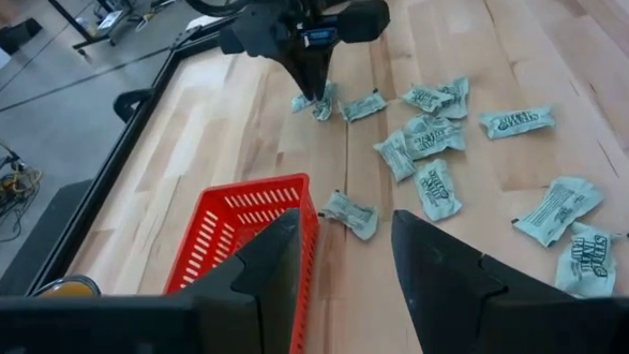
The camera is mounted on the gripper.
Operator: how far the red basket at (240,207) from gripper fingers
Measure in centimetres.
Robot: 23.7 cm
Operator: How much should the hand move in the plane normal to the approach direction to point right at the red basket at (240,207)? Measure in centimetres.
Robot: left: 8.3 cm, down: 9.7 cm
